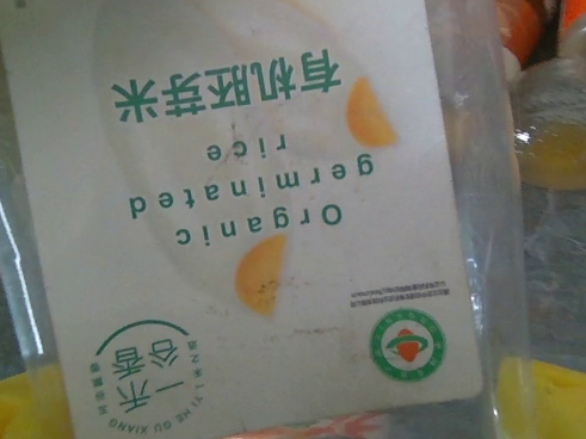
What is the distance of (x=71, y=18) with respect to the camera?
0.067 m

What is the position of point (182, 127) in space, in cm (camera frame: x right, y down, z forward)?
(-1.6, -1.3, 6.8)

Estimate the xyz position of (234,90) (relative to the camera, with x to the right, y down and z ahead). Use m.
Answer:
(-0.008, -0.019, 0.068)

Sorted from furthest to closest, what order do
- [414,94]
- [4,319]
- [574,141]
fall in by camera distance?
[4,319]
[574,141]
[414,94]

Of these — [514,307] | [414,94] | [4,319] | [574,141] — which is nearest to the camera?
[414,94]

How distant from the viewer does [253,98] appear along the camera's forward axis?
0.222 feet

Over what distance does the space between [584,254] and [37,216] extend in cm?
23.8

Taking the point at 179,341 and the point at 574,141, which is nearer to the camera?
the point at 179,341

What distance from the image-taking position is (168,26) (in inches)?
2.64

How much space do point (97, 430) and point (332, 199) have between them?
1.88 inches

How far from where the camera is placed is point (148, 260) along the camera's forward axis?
2.73 inches

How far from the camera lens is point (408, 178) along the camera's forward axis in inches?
2.67

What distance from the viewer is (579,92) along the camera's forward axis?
194 millimetres

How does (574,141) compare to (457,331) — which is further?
(574,141)

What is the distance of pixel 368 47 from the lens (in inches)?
2.62

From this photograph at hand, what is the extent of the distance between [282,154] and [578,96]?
0.182m

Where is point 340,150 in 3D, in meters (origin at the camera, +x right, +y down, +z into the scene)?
(0.007, -0.010, 0.068)

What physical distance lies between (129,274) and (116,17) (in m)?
0.037

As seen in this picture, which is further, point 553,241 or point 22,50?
point 553,241

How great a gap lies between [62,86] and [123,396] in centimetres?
4.6

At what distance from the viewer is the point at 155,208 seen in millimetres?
69

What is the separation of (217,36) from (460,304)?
0.053m

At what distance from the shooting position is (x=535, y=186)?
24.5 centimetres
